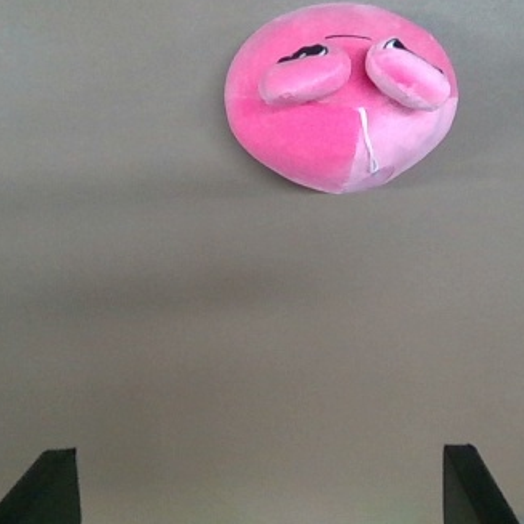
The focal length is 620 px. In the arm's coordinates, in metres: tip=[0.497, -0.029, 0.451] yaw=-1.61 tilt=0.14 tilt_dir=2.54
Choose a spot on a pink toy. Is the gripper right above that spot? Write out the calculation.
Pink toy: pixel (342, 92)
Where the gripper would land: (319, 186)
Offset right in the image ≈ 0.021 m
Offset up in the image ≈ 0.091 m
Image right, in the arm's axes = (cos(yaw), sin(yaw)) = (cos(-1.61), sin(-1.61)) = (-0.039, -0.999)
Image up, in the arm's axes = (-sin(yaw), cos(yaw)) = (0.999, -0.039)
Move = offset right × image right + offset up × image up = 0.021 × (-0.039, -0.999) + 0.091 × (0.999, -0.039) = (0.090, -0.025) m
Goal = tip + move = (0.497, -0.029) + (0.090, -0.025) = (0.587, -0.054) m
Length of the move = √(0.090² + (-0.025)²) = 0.093 m
Lined up (within 0.02 m)? 0.093 ≥ 0.02, so no
